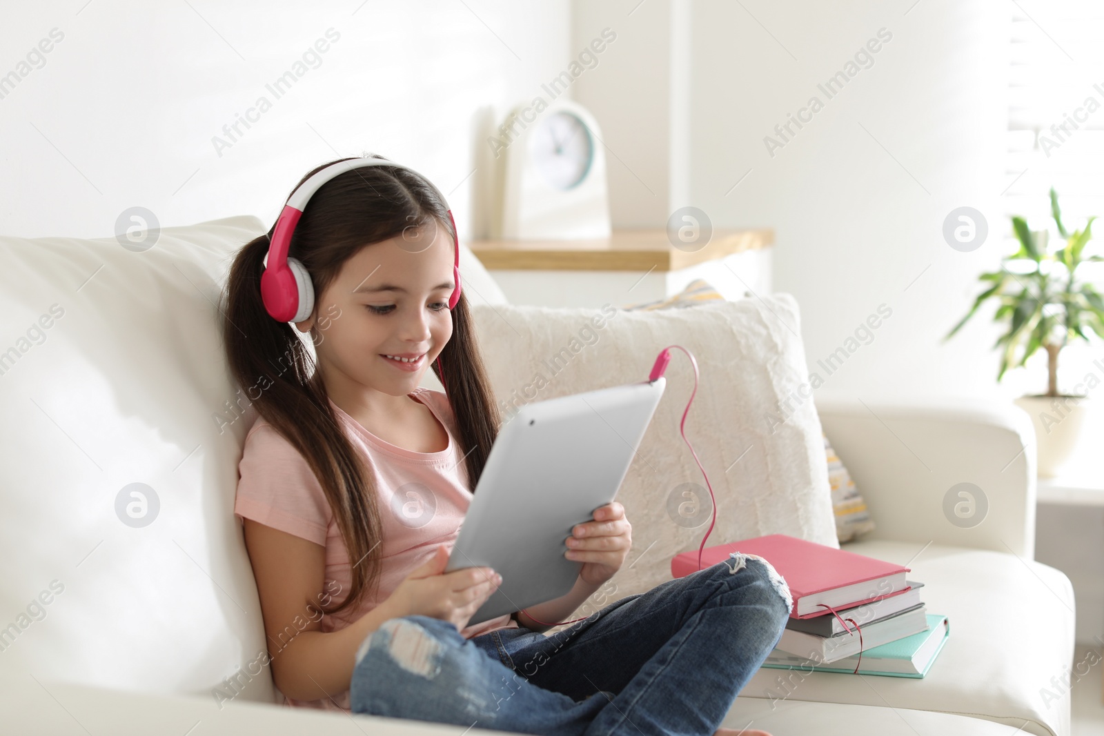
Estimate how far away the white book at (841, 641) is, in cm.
107.4
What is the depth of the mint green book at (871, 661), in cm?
107.7
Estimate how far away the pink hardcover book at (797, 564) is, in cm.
111.1
